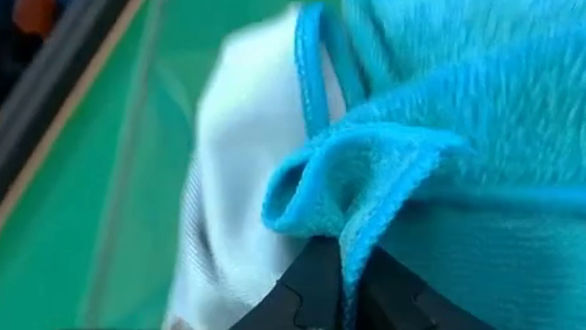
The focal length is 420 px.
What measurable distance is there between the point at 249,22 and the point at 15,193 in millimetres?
192

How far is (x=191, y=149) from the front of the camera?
0.877ft

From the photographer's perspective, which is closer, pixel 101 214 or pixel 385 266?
pixel 385 266

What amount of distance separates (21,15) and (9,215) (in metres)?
0.535

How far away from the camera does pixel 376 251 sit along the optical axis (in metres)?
0.089

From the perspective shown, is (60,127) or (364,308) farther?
(60,127)

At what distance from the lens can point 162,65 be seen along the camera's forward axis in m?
0.284

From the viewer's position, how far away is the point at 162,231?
255 millimetres

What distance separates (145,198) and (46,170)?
7.4 cm

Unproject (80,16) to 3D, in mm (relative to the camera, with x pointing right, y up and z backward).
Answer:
(-148, 103, -292)

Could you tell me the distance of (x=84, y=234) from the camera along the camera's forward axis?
0.260 metres

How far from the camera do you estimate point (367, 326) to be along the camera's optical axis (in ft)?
0.243

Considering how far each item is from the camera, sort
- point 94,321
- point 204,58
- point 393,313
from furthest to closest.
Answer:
point 204,58 > point 94,321 > point 393,313

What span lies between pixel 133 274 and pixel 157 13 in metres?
0.177

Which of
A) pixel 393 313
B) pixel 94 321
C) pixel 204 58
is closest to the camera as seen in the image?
pixel 393 313

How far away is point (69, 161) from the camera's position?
0.899 feet

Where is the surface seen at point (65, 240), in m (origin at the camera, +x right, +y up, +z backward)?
(-0.143, -0.048, -0.260)

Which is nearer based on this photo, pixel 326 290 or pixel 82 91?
pixel 326 290

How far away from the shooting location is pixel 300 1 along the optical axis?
0.289 metres

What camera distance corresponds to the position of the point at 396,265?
83 millimetres

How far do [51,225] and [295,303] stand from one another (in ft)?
0.822

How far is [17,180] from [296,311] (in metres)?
0.277

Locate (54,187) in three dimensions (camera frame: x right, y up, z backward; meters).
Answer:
(-0.155, -0.015, -0.270)
